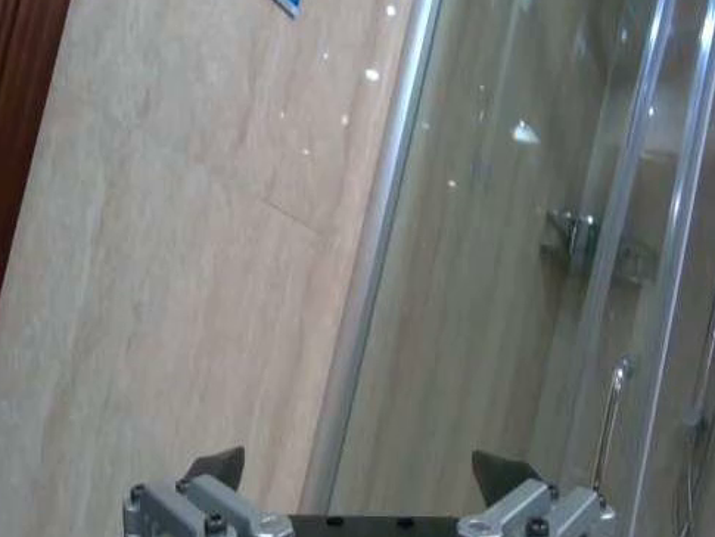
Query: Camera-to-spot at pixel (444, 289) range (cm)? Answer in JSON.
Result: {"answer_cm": 71.8}
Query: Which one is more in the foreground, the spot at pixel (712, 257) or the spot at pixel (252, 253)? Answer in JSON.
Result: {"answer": "spot at pixel (252, 253)"}
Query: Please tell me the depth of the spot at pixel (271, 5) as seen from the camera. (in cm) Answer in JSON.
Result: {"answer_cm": 66.7}
